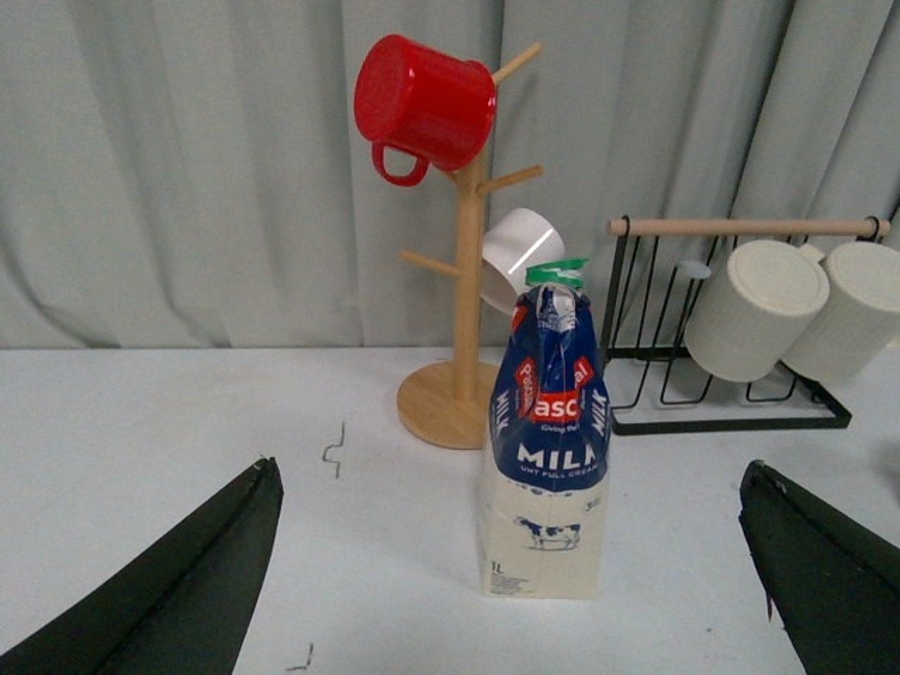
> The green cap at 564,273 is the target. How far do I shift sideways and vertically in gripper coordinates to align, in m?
Right by 0.050 m, down by 0.043 m
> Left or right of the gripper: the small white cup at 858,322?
Right
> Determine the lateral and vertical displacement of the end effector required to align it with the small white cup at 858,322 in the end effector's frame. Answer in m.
Right by 0.301 m, down by 0.126 m
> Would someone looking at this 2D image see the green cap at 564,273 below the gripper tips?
No
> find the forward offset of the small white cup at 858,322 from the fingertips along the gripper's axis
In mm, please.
295 mm
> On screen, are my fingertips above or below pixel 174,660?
Above
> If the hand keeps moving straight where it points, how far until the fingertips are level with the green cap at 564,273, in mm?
191 mm
